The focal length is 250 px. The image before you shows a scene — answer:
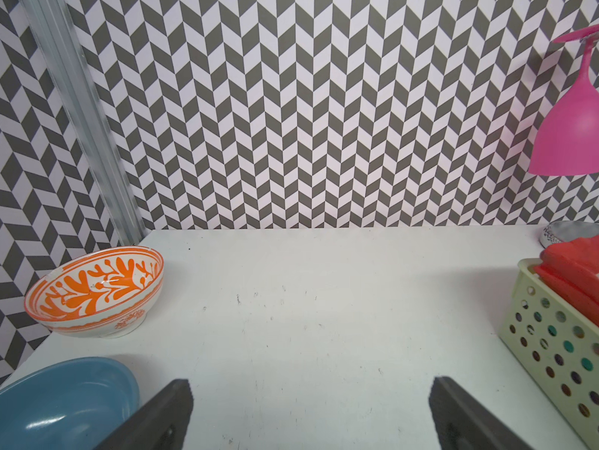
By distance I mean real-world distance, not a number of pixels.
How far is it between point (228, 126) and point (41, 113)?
0.790 feet

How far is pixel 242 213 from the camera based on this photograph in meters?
0.487

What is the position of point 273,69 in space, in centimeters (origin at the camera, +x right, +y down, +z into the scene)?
(-3.8, -21.6, 38.9)

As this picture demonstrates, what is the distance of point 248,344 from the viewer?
0.854 feet

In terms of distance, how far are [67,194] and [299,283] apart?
1.186 ft

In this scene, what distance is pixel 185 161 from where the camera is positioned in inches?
17.28

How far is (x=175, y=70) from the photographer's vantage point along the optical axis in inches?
15.00

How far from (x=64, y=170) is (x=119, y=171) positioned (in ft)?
0.246

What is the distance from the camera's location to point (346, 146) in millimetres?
441

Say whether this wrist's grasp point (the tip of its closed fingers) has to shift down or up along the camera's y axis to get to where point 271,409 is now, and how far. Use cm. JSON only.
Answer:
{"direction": "down", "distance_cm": 9.1}

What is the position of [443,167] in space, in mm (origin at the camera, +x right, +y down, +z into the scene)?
(256, -95, 460)

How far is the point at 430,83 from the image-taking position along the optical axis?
1.323 feet

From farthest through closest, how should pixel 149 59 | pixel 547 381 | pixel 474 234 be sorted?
pixel 474 234, pixel 149 59, pixel 547 381

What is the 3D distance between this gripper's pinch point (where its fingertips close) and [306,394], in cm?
15.1

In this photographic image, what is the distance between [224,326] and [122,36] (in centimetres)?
39.6

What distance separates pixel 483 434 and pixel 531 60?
1.732 feet

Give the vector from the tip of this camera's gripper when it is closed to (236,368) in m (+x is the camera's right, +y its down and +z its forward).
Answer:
(-0.060, 0.076, 0.145)

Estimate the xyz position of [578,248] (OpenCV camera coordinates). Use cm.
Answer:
(24.7, 1.9, 22.6)

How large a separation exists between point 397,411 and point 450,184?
18.99 inches

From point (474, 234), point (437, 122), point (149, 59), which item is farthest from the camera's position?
point (474, 234)

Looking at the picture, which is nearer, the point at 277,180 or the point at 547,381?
the point at 547,381

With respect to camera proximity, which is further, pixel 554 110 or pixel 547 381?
pixel 554 110

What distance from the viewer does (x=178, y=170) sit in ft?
1.459

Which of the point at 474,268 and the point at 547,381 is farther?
the point at 474,268

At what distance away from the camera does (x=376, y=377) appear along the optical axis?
0.230 metres

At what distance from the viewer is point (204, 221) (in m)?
0.490

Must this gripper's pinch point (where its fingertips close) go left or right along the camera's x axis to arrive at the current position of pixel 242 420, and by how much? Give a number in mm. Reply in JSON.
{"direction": "left", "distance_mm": 46}
